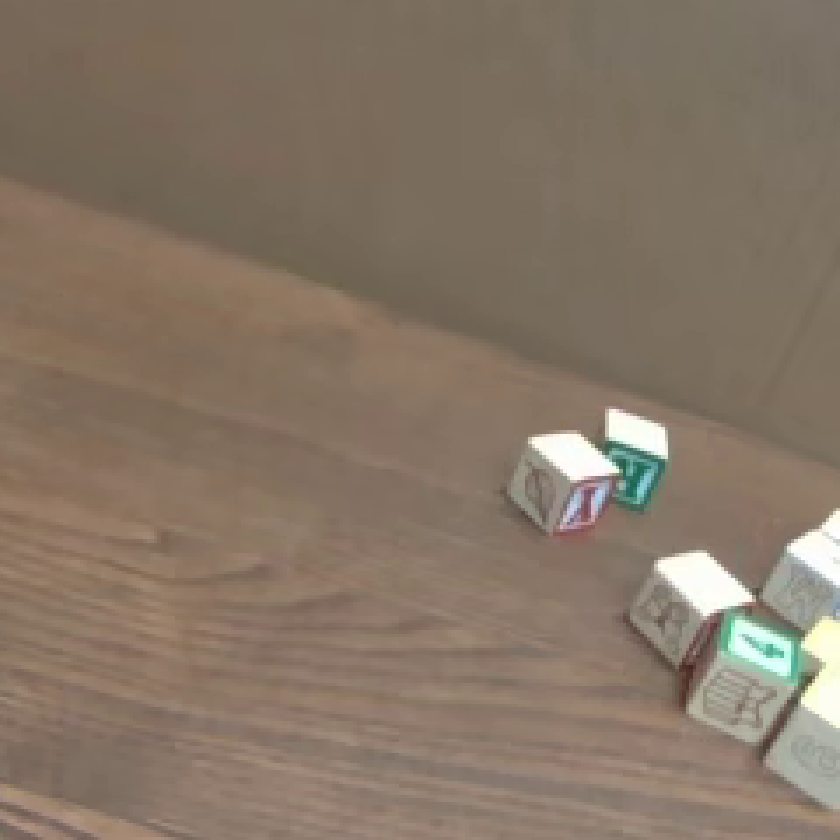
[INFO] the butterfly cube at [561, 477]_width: 4.0 cm.
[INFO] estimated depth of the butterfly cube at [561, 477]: 46.8 cm.
